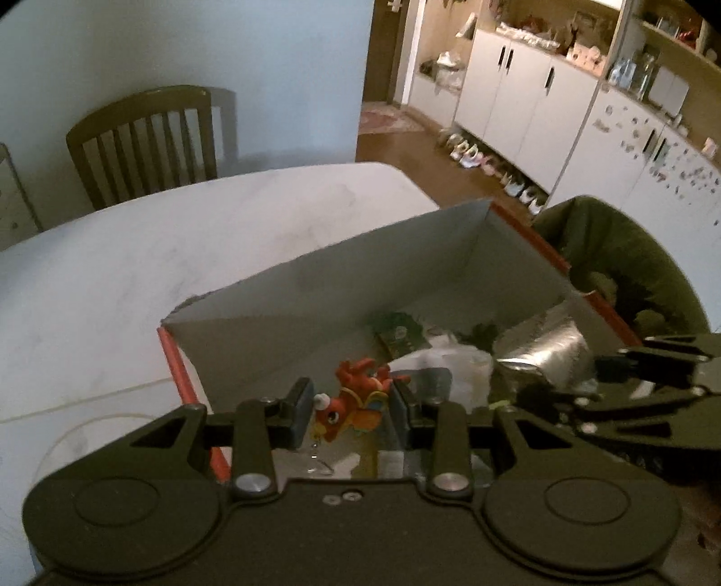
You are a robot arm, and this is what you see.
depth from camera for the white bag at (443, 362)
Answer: About 0.188 m.
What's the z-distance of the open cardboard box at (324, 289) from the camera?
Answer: I'd estimate 0.235 m.
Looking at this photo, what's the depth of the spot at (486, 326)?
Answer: It's roughly 0.295 m from the lens.
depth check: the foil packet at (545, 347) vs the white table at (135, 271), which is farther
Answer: The white table is deeper.
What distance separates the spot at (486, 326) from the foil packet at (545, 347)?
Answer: ~0.135 m
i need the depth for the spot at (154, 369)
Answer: It's about 0.256 m away.
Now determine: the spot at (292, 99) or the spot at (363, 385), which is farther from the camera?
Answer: The spot at (292, 99), I'd say.
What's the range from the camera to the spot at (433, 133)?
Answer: Around 2.374 m.
